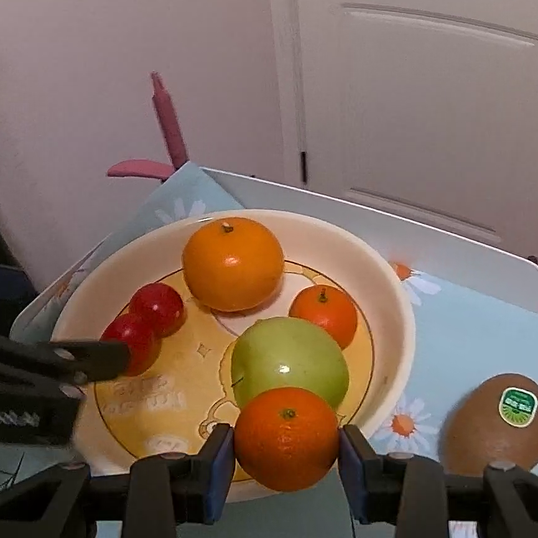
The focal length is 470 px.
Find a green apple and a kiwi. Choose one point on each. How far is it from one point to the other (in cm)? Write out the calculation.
Green apple: at (285, 351), depth ~ 19.9 cm
Kiwi: at (506, 418), depth ~ 19.0 cm
Offset in the image plane ~ 10.5 cm
Depth offset = 19.9 - 19.0 = 0.9 cm
Distance = sqrt(offset in the image plane**2 + depth offset**2) = sqrt(10.5**2 + 0.9**2) = 10.5 cm
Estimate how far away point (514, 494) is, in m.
0.07
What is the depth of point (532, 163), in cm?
97.6
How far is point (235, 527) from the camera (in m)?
0.20
